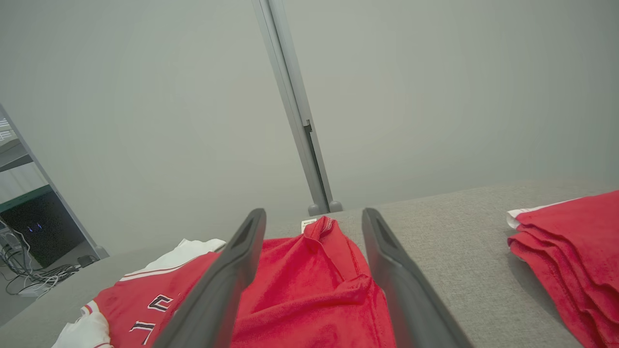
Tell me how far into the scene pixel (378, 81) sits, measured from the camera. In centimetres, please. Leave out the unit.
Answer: 59.5
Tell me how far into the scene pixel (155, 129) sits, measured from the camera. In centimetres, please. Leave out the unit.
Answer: 73.8
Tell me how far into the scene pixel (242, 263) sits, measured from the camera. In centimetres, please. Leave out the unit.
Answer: 8.0
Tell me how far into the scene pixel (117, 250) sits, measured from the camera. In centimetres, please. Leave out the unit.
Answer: 97.0
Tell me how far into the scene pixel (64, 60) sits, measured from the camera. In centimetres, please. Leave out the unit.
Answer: 68.5
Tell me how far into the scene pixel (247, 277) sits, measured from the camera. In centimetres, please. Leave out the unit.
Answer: 8.4
